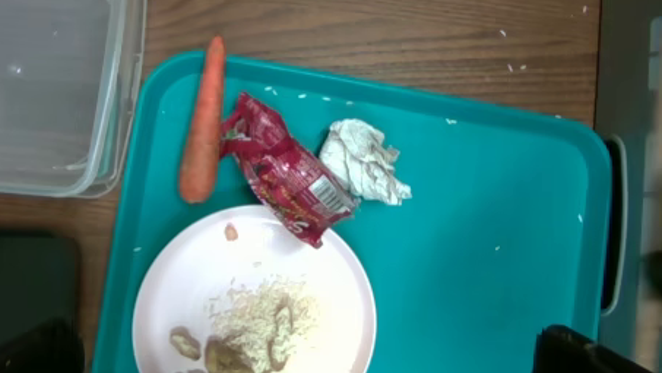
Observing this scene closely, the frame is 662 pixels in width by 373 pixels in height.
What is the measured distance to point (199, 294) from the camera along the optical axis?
0.37 m

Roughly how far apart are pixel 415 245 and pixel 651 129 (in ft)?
0.70

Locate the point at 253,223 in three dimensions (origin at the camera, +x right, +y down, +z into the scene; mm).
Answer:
(-62, 29, 378)

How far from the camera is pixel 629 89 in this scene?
41.9cm

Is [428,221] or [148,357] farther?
[428,221]

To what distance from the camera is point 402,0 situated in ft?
1.37

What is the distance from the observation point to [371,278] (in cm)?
40.2

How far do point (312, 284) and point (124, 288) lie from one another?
0.478 feet

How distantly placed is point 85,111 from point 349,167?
0.694 feet

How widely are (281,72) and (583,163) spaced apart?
11.31 inches

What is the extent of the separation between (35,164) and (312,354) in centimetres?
26.0

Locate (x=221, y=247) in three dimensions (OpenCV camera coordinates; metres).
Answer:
(-0.087, 0.049, 0.375)

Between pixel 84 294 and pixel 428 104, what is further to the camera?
pixel 428 104

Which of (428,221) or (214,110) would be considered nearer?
(214,110)

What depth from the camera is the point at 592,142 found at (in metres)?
0.43

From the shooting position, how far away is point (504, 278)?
425 millimetres

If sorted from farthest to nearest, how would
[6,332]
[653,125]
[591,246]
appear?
[591,246]
[653,125]
[6,332]

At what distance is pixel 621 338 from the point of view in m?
0.41

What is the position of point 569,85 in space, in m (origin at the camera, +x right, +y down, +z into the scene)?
(0.221, -0.094, 0.447)

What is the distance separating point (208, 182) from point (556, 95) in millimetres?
323

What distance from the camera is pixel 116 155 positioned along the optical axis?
0.35 metres

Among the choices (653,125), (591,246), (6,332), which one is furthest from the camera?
(591,246)

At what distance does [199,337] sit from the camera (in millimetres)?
371
